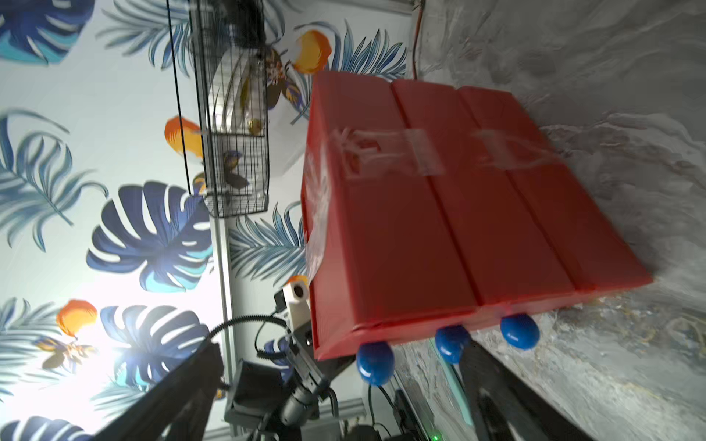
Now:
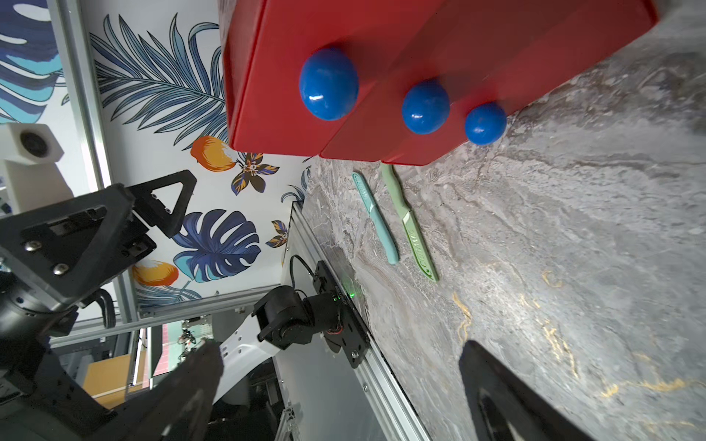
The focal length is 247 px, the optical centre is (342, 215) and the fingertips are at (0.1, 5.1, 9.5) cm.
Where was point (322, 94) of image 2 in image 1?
[370, 373]
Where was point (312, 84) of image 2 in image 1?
[363, 367]
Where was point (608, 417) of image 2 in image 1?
out of view
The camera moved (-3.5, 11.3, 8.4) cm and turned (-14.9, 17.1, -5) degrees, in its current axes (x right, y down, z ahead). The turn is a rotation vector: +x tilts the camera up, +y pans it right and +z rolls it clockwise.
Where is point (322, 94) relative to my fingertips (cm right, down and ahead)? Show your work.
Same point in image 1: (370, 373)
Lens distortion: small, but non-square pixels can throw off triangulation
Estimated depth ~ 11.9 cm
Right of the camera ~ -1.0 cm
Down from the camera ~ -5.4 cm
Offset = (right, down, depth) - fingertips = (-1.0, -5.4, 11.9) - (0.1, 5.1, 9.5) = (-1.1, -10.5, 2.4) cm
Between the fingers? no
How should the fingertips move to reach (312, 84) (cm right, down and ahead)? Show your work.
Same point in image 1: (363, 367)
Lens distortion: small, but non-square pixels can throw off triangulation
Estimated depth ~ 11.9 cm
Right of the camera ~ -1.4 cm
Down from the camera ~ -5.9 cm
Offset = (right, down, depth) - fingertips = (-1.4, -5.9, 11.9) - (0.1, 5.1, 9.5) = (-1.5, -11.0, 2.4) cm
Between the fingers? no
